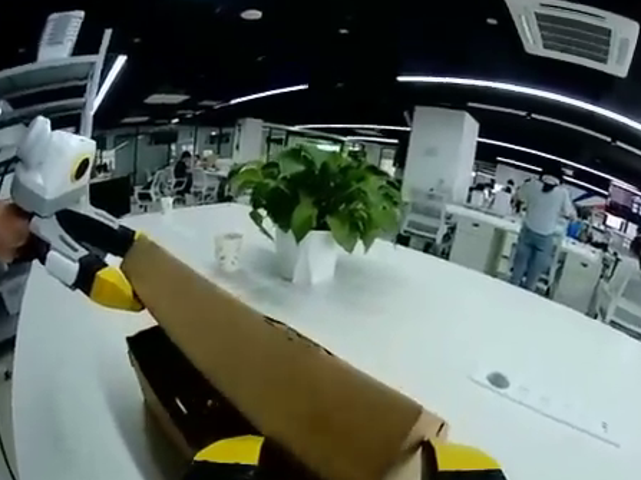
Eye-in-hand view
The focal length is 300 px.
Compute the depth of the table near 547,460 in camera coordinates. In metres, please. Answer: 0.211 m
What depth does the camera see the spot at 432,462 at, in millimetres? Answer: 74 mm
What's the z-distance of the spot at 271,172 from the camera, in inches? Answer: 24.6 in
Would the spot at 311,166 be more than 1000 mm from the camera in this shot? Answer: no
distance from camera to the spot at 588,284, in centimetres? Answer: 204.5 cm
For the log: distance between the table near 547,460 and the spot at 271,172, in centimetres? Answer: 68.1 cm
